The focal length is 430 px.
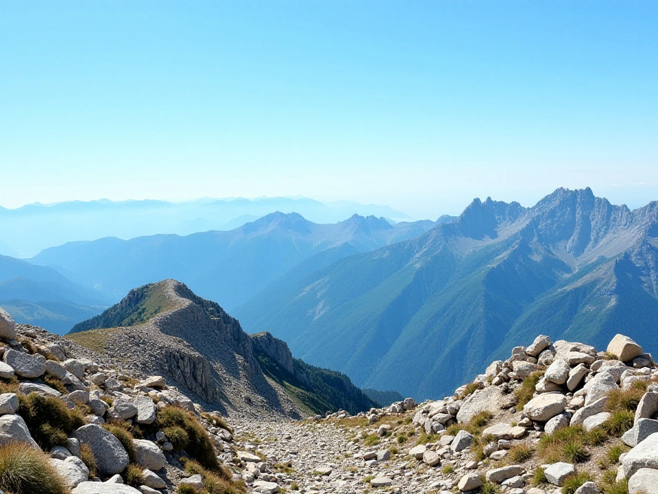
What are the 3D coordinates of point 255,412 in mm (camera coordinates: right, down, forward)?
(-13167, 29367, 75979)

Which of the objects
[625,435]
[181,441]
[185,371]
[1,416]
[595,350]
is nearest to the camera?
[1,416]

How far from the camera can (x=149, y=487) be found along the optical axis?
43.7 ft

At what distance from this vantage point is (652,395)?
48.1 feet

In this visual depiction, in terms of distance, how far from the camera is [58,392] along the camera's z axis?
50.1 feet

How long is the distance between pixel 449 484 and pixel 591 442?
533 cm

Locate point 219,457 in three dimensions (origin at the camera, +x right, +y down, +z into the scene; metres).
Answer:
(-5.30, 10.14, 20.61)

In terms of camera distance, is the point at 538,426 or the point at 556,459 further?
the point at 538,426

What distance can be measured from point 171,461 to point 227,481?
2.55 metres

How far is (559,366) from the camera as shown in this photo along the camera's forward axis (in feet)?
66.2

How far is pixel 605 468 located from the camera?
13395mm

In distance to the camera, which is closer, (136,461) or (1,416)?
(1,416)

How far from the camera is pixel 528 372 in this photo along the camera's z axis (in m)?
22.5

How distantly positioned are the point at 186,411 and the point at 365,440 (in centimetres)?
1291

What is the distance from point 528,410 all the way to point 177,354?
6539 cm

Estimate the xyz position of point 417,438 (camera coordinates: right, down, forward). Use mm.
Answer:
(4898, 10754, 24387)

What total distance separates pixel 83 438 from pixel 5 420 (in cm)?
278

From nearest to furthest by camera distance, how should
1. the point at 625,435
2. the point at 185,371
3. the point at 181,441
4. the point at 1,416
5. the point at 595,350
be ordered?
the point at 1,416 → the point at 625,435 → the point at 181,441 → the point at 595,350 → the point at 185,371

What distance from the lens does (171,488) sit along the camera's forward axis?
1457cm

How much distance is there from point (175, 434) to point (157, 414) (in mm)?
1360

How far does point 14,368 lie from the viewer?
49.7 feet

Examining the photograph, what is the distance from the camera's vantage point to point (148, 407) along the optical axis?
58.4ft
